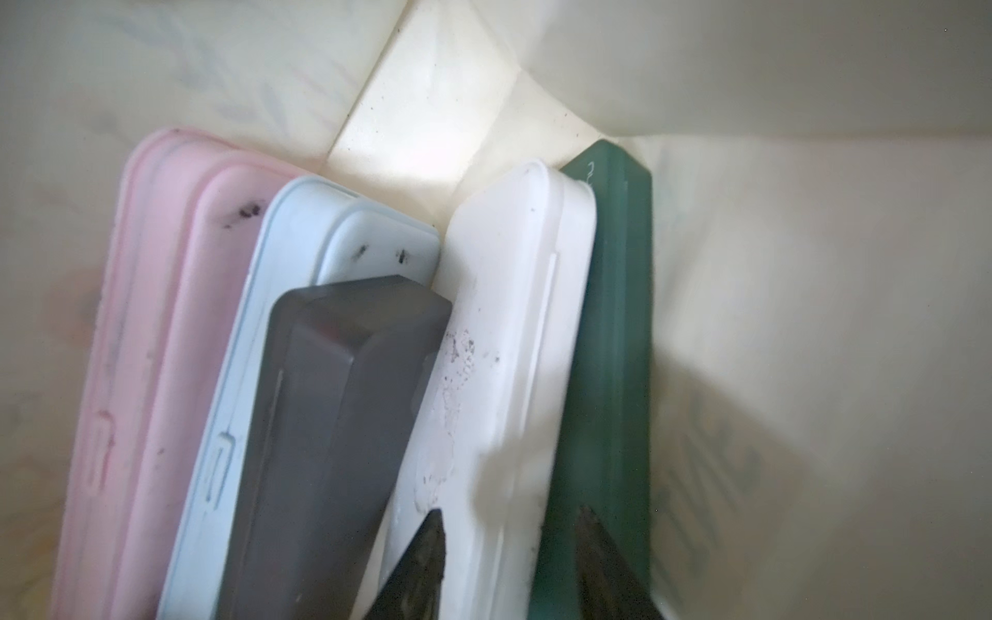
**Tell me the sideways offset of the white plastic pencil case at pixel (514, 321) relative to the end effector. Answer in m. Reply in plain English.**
For the white plastic pencil case at pixel (514, 321): 0.004 m right.

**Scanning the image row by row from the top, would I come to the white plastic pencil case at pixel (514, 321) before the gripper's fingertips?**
Yes.

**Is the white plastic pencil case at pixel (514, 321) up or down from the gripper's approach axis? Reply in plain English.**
To aim directly at the white plastic pencil case at pixel (514, 321), the end effector must shift, in its own frame, up.

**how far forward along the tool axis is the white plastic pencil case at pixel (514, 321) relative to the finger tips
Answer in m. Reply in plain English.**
That'd be 0.043 m.

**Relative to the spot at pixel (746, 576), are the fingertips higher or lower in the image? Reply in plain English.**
In the image, the fingertips appear higher than the spot at pixel (746, 576).

